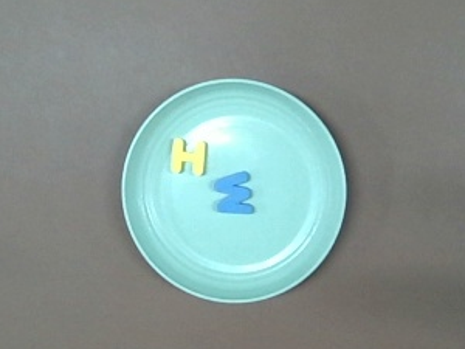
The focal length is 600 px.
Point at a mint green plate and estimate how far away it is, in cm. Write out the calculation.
Position in the image: (241, 230)
Edges: (123, 190), (346, 190)
Size in the image = 346 − 123 = 223 px
True size ≈ 19.9 cm
Distance = focal length × true size ÷ size in the image = 600 × 19.9 ÷ 223 = 53.5 cm
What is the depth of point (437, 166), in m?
0.537
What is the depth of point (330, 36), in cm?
52.8
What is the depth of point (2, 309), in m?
0.599
